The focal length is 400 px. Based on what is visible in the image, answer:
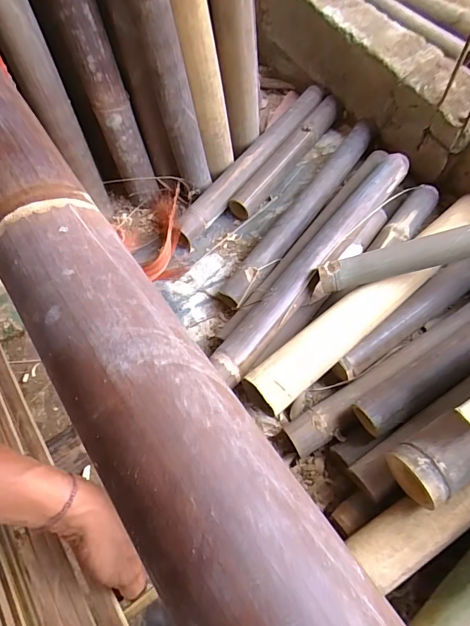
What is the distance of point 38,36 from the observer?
0.677 m

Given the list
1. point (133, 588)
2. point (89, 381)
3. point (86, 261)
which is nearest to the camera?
point (89, 381)

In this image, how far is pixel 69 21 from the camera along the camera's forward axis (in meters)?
0.699

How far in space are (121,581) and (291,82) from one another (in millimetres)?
1317

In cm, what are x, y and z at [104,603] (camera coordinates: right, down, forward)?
(-11.3, 25.1, 34.7)

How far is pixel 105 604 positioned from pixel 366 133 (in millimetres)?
1041

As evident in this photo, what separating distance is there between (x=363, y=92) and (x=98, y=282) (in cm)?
107.0

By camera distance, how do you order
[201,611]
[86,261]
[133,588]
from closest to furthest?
[201,611] → [86,261] → [133,588]

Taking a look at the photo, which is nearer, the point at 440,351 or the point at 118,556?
the point at 118,556

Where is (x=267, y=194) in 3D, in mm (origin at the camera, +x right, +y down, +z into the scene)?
(77, -286, 967)

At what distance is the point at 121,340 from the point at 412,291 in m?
0.679

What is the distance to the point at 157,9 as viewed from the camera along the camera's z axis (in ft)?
2.276

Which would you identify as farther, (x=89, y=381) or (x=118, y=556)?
(x=118, y=556)

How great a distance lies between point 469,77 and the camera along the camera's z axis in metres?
0.832

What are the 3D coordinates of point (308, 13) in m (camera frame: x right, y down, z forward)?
(0.208, -0.855, 1.145)

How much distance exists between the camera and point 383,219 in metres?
0.868

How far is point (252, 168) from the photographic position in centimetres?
96.7

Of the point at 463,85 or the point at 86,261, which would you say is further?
the point at 463,85

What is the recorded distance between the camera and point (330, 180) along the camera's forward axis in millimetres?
930

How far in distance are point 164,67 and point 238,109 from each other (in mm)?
278

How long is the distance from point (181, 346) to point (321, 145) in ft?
3.363

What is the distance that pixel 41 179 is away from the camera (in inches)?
8.69

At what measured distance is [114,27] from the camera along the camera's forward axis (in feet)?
2.372
